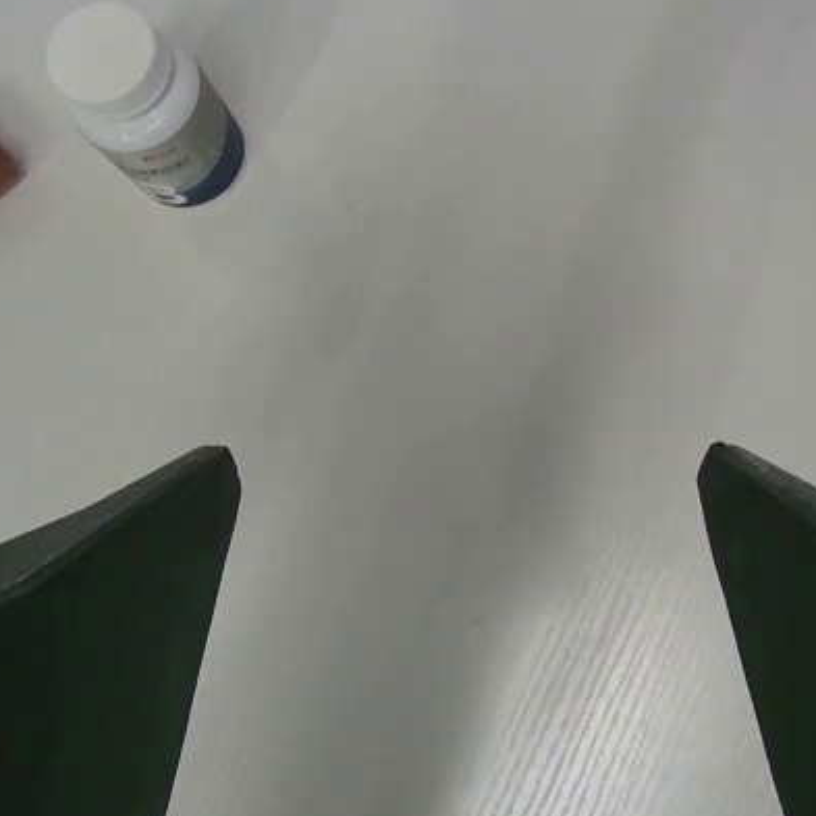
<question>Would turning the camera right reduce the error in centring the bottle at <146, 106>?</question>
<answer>no</answer>
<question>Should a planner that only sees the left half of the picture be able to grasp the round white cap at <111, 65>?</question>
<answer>yes</answer>
